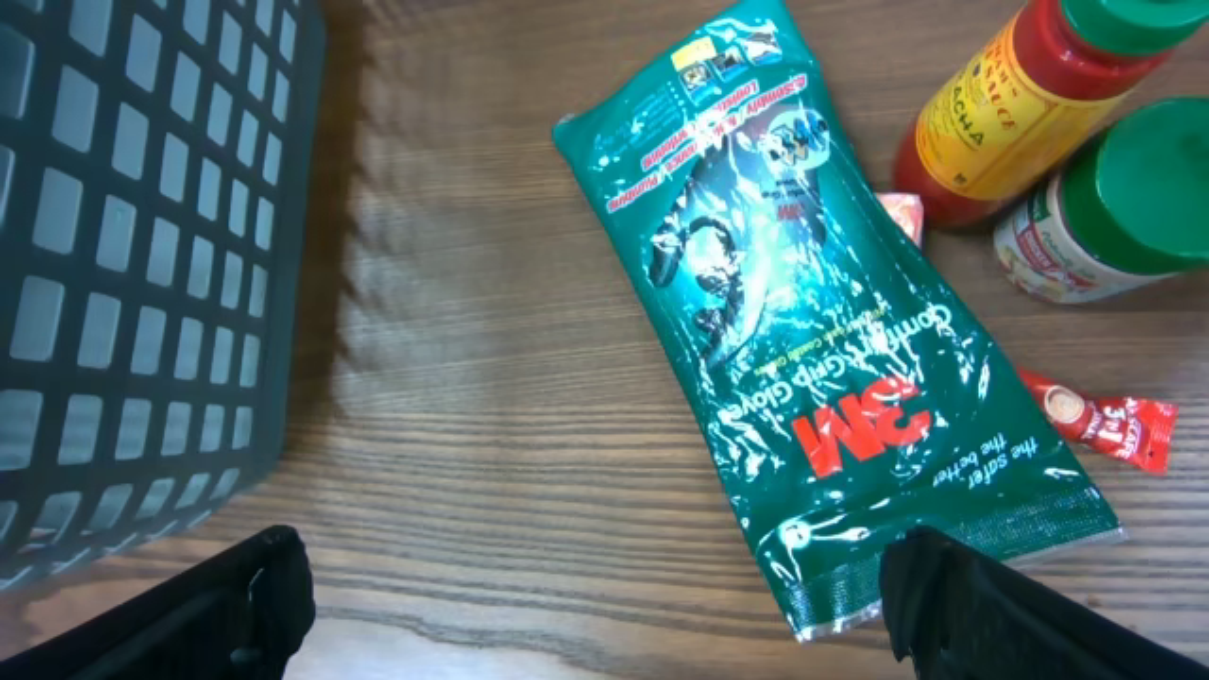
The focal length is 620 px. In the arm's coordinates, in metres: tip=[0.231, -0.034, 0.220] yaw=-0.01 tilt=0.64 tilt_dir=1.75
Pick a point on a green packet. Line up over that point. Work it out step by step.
Green packet: pixel (875, 427)
Going straight down, the gripper lands at: (665, 482)
Gap right in the picture ~ 0.096 m
Gap up in the picture ~ 0.027 m
Picture right, in the arm's axes = (cos(yaw), sin(yaw)) = (cos(-0.01), sin(-0.01)) = (1.000, -0.010)
Picture up, in the arm's axes = (-sin(yaw), cos(yaw)) = (0.010, 1.000)
Move = gap right * picture right + gap up * picture up = 0.096 * (1.000, -0.010) + 0.027 * (0.010, 1.000) = (0.096, 0.026) m
Target = tip + move = (0.231, -0.034) + (0.096, 0.026) = (0.327, -0.008) m
Distance to move = sqrt(0.096**2 + 0.026**2) = 0.099 m
Already lined up (within 0.02 m)? 0.099 >= 0.02, so no
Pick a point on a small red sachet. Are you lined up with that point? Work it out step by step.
Small red sachet: pixel (1123, 425)
Going straight down, the gripper lands at: (665, 482)
Gap right in the picture ~ 0.215 m
Gap up in the picture ~ 0.028 m
Picture right, in the arm's axes = (cos(yaw), sin(yaw)) = (cos(-0.01), sin(-0.01)) = (1.000, -0.010)
Picture up, in the arm's axes = (-sin(yaw), cos(yaw)) = (0.010, 1.000)
Move = gap right * picture right + gap up * picture up = 0.215 * (1.000, -0.010) + 0.028 * (0.010, 1.000) = (0.215, 0.026) m
Target = tip + move = (0.231, -0.034) + (0.215, 0.026) = (0.446, -0.008) m
Distance to move = sqrt(0.215**2 + 0.026**2) = 0.217 m
Lined up (within 0.02 m)? 0.217 >= 0.02, so no
